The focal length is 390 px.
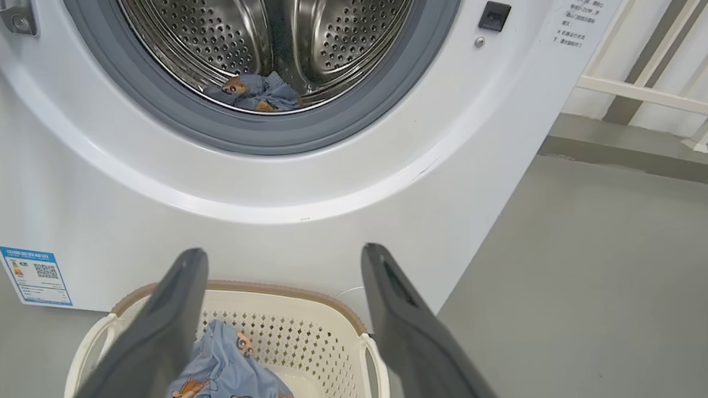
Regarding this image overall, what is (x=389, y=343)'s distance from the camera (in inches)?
3.42

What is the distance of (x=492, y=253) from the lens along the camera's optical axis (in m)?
0.865

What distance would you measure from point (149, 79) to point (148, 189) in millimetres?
119

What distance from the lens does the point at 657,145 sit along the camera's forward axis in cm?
145.7

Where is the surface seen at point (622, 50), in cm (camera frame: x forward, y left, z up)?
(133.3, -85.5, 47.7)

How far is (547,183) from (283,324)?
962mm

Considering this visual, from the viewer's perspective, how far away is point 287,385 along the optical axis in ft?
1.615

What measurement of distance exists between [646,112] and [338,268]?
1.529 metres

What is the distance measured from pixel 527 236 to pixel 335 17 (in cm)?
65.4

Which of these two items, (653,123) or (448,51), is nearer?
(448,51)

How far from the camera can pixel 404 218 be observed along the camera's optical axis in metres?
0.458

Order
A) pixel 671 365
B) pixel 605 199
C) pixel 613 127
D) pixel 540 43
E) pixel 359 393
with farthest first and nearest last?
1. pixel 613 127
2. pixel 605 199
3. pixel 671 365
4. pixel 359 393
5. pixel 540 43

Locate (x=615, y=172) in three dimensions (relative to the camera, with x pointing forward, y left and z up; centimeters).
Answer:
(137.0, -84.1, 8.8)

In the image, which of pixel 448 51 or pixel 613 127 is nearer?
pixel 448 51

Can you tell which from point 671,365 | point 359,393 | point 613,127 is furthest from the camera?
point 613,127

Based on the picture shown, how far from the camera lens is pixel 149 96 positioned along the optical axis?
345 millimetres

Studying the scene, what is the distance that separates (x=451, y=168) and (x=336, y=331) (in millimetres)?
237

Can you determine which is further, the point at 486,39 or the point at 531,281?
the point at 531,281

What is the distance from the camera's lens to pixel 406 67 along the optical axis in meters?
0.367

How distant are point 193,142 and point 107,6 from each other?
0.470 ft

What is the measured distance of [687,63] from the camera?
1353 millimetres

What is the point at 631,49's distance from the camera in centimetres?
133.5

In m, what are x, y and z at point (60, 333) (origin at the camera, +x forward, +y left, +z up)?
(0.475, 0.397, -0.186)
